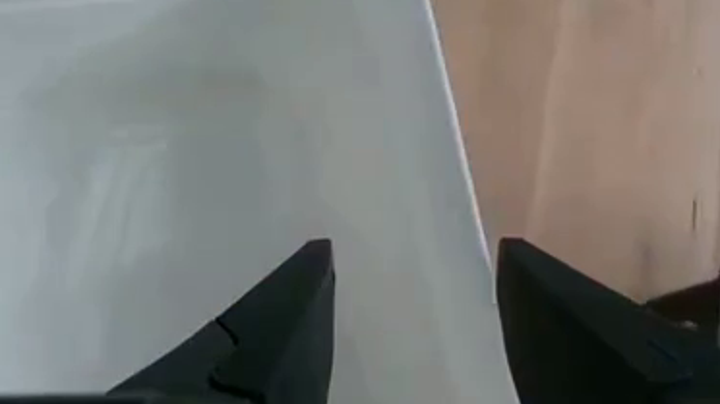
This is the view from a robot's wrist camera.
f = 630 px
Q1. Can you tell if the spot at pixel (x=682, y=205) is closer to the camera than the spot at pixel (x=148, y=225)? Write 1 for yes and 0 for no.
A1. 0

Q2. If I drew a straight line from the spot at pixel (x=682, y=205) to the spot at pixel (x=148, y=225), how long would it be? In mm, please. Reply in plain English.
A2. Roughly 210 mm.

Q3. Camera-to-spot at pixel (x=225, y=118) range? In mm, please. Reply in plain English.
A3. Roughly 205 mm.

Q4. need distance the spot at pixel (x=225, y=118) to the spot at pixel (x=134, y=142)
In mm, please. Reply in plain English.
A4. 29 mm

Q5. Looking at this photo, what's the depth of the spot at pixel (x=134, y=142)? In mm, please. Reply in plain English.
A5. The depth is 197 mm.

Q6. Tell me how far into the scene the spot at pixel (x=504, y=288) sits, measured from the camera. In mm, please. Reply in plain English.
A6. 103 mm.

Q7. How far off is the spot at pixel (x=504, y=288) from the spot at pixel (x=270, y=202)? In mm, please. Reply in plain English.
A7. It comes to 118 mm.

